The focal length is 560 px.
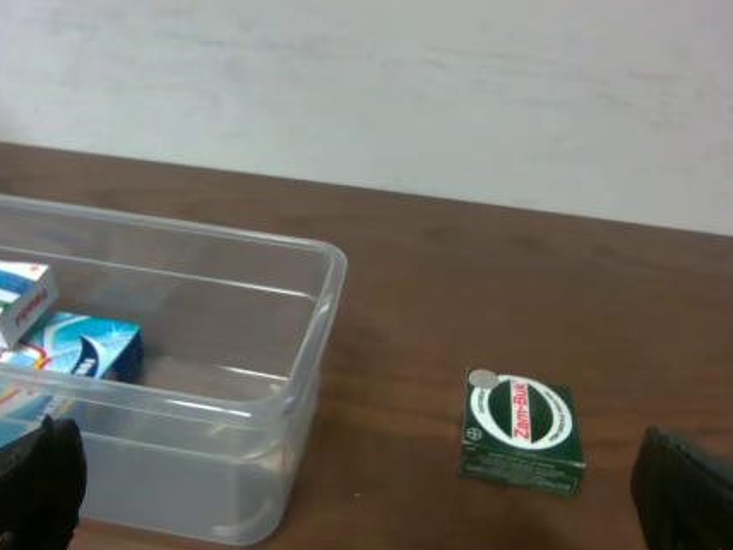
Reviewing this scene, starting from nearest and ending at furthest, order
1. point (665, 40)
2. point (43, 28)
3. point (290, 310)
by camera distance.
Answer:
point (290, 310) → point (665, 40) → point (43, 28)

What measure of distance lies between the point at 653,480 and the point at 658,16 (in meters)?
0.53

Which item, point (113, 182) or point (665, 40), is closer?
point (665, 40)

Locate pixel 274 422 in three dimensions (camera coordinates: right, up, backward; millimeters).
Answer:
(-34, -55, -207)

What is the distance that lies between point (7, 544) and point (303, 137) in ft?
1.79

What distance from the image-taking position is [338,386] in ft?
1.16

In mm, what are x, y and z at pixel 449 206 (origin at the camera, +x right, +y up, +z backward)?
(89, 74, -600)

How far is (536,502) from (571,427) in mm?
44

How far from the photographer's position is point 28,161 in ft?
1.98

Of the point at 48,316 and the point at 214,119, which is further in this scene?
the point at 214,119

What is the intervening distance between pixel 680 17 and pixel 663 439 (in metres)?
0.53

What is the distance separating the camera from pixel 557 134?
1.832 feet

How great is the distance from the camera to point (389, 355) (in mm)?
383

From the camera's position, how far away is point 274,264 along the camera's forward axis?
309mm

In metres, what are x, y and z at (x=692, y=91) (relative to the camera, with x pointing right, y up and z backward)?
(0.308, 0.173, -0.522)

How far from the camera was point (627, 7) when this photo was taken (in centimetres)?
49.2

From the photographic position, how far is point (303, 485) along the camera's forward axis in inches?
11.35

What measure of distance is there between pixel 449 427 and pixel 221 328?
14.9 centimetres

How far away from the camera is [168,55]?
0.57 metres

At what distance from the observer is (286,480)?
25.7cm

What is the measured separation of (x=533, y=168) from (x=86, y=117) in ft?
1.62

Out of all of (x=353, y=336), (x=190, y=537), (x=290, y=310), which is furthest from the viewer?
(x=353, y=336)

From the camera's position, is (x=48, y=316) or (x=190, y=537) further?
(x=48, y=316)
